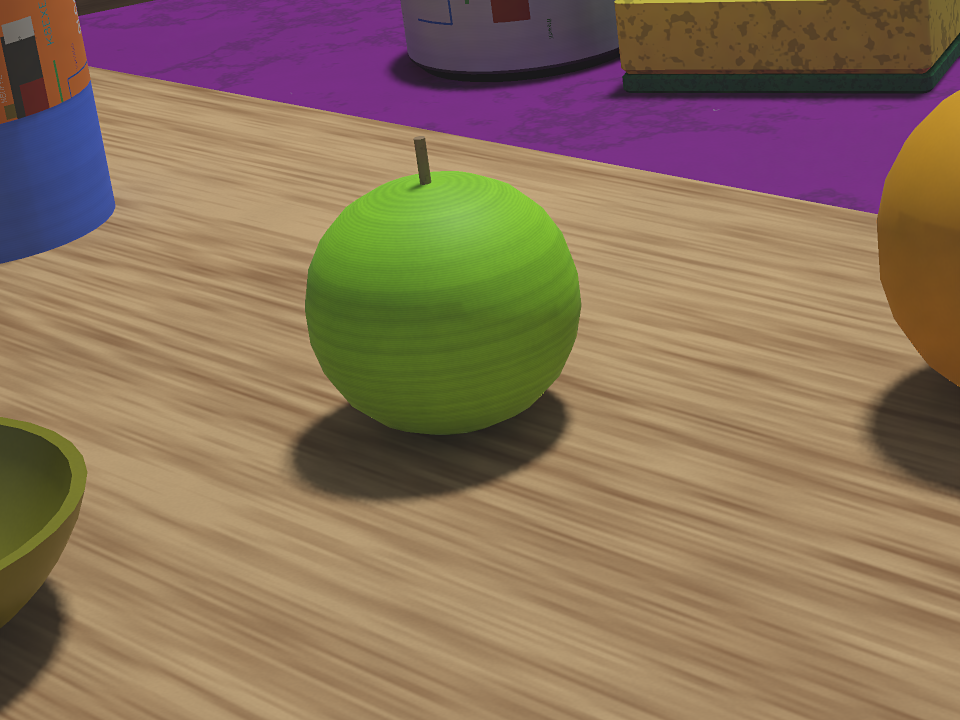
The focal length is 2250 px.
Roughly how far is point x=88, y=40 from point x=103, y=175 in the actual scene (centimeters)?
approx. 23.3 centimetres

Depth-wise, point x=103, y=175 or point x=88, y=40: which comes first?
point x=103, y=175

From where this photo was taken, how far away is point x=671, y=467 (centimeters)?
approx. 46.8 centimetres

